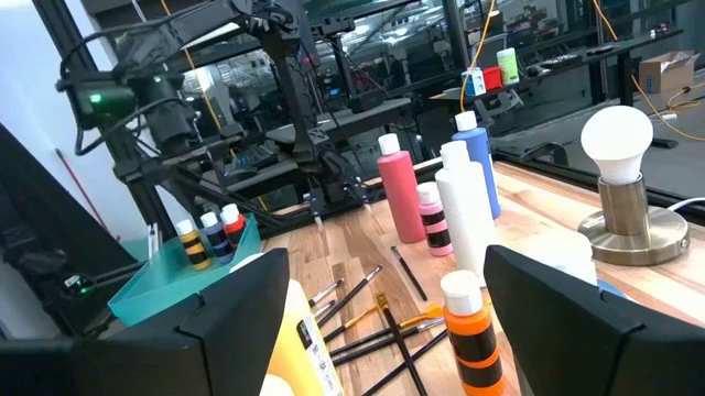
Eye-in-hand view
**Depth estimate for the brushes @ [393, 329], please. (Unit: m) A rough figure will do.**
It's 0.37 metres away.

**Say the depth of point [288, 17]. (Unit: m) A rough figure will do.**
Its depth is about 0.67 metres.

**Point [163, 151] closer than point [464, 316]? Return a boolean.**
False

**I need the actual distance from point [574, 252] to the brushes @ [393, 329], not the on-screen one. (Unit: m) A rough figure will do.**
I get 0.26 metres.

